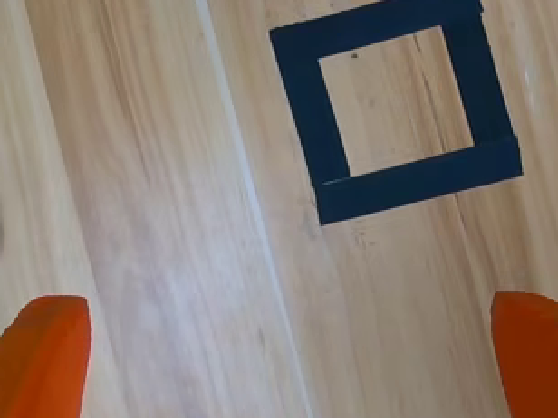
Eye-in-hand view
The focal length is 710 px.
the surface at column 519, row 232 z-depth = 35.2cm
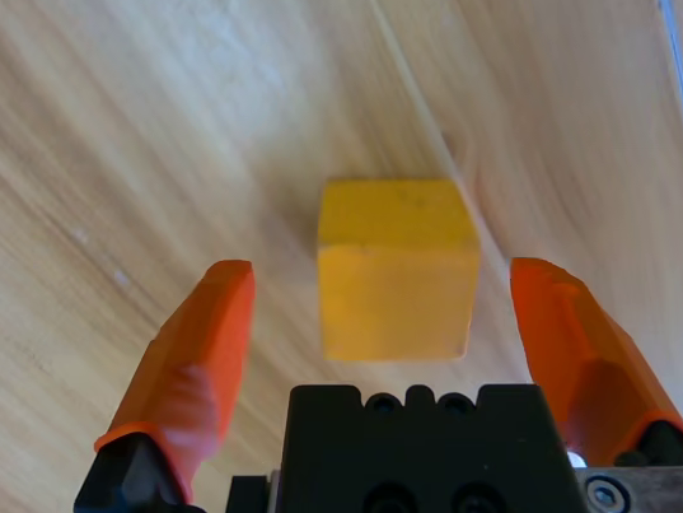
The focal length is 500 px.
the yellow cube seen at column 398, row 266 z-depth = 12.2cm
